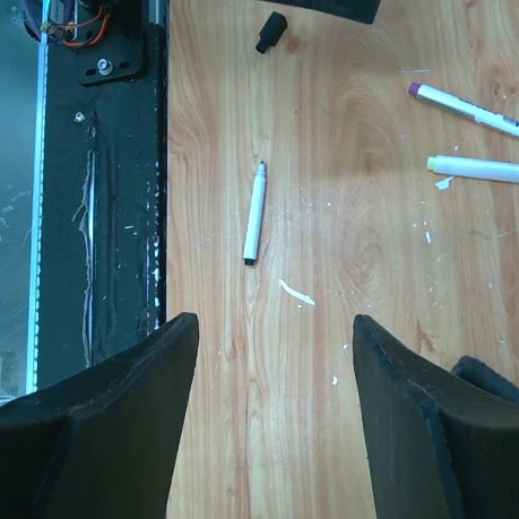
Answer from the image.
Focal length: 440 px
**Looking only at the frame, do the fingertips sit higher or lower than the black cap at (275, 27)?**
lower

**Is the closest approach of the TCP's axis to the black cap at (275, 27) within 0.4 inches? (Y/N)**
N

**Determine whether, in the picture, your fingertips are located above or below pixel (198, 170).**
below

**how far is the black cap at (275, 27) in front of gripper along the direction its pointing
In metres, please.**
0.305 metres

